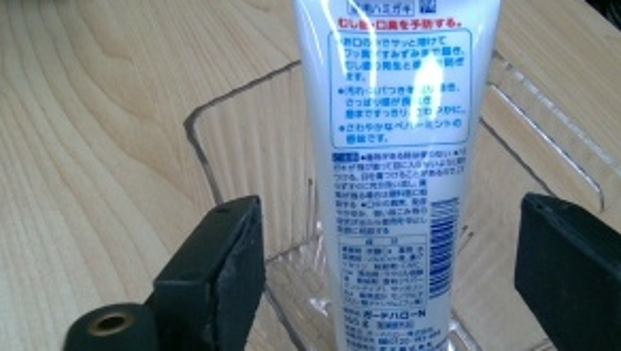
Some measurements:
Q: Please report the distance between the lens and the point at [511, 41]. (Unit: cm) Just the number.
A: 32.6
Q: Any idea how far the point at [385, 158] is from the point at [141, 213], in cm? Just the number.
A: 14.8
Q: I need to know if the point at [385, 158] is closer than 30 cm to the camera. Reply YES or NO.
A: YES.
